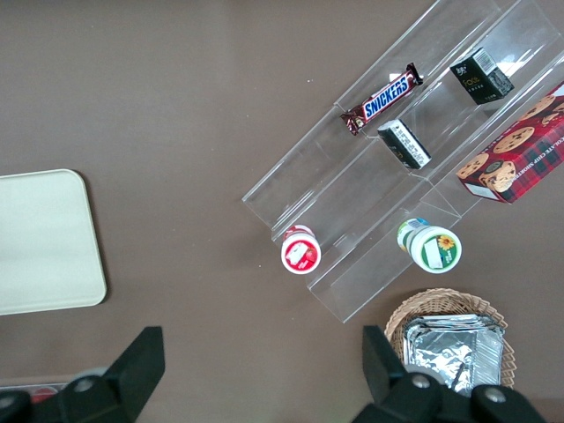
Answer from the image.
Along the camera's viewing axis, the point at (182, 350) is 0.654 meters out.
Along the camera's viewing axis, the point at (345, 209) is 0.611 meters out.
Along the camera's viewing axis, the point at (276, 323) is 0.645 meters out.
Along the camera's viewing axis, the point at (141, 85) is 0.583 meters out.
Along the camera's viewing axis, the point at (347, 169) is 0.601 meters out.
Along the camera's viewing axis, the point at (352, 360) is 0.658 meters out.
